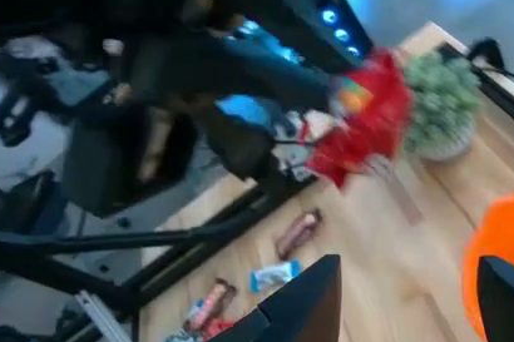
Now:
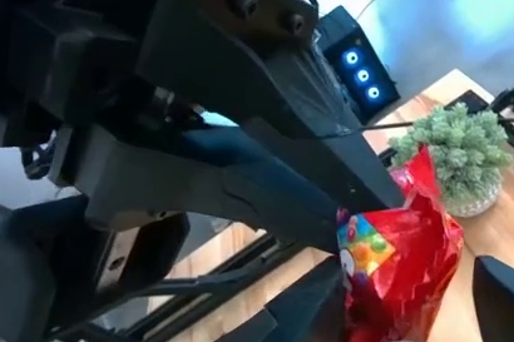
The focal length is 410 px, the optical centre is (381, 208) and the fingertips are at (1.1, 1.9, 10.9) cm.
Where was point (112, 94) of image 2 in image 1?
[158, 6]
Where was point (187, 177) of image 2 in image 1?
[221, 65]
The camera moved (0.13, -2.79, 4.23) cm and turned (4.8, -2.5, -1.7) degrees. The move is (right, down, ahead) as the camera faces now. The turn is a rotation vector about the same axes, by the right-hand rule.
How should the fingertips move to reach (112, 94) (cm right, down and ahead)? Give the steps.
Same point in image 1: (158, 6)
Lens distortion: small
With the camera's turn undone = (158, 6) rotated by (-4.8, 2.5, 1.7) degrees = (193, 45)
Shift in x = 193 - 112 = 81 px
Pixels from centre = 193 - 381 = -188 px
Depth = (focal length * move right - pixels from centre * move ahead) / shift = (410 * 0.13 - (-188) * 4.23) / 81 = (53.3 - (-795.24)) / 81 = 848.54 / 81 = 10.5 cm
Right of the camera = (x - centre x) * depth / focal length = (112 - 381) * 10.5 / 410 = -6.9 cm
Down from the camera = (y - centre y) * depth / focal length = (94 - 208) * 10.5 / 410 = -2.9 cm
Offset = (right, down, depth) - fingertips = (-6.9, -2.9, 10.5) - (1.1, 1.9, 10.9) = (-8.0, -4.8, -0.4) cm
Between the fingers? no
